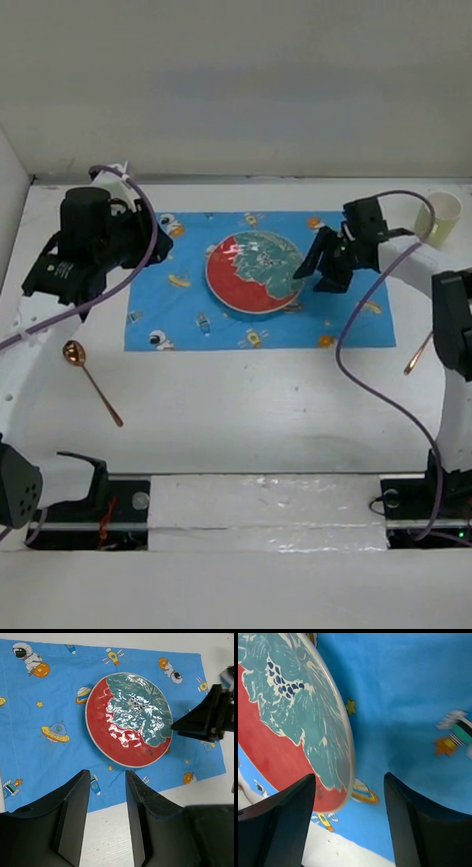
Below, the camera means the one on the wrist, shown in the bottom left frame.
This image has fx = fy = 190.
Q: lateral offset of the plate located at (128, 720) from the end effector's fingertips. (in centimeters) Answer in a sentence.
To be in line with the plate located at (128, 720), the fingertips should slide 4.0 cm to the right.
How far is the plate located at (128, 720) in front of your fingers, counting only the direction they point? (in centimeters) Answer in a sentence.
Ignoring sideways offset, the plate located at (128, 720) is ahead of the fingertips along the gripper's axis by 24.9 cm.
